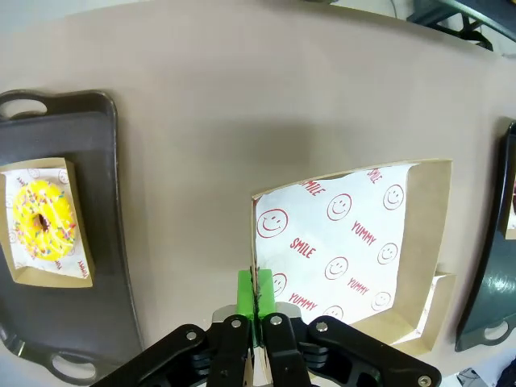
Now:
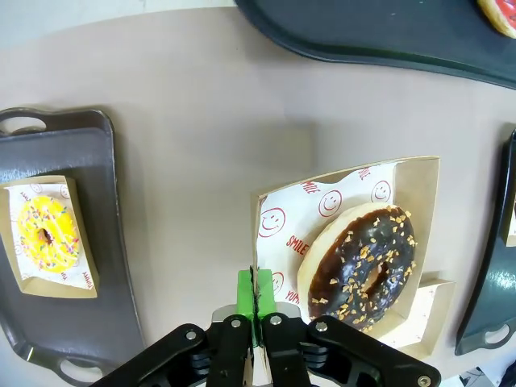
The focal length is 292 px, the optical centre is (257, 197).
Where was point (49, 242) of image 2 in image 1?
[45, 228]
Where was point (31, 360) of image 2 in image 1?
[22, 356]
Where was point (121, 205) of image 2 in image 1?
[120, 191]
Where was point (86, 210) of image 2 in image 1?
[84, 196]
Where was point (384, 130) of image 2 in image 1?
[386, 119]
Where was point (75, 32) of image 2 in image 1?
[80, 18]
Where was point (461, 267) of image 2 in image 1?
[461, 260]
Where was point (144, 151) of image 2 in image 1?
[146, 135]
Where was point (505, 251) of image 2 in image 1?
[504, 244]
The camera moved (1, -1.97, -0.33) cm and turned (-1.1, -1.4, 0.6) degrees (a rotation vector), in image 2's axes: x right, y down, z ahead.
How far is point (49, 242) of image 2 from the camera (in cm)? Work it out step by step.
Same point in image 1: (45, 228)
Lens distortion: too large to triangulate
Depth by eye ~ 26.4 cm
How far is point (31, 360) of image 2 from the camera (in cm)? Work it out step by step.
Same point in image 1: (22, 356)
Lens distortion: too large to triangulate
Depth by eye ~ 33.5 cm
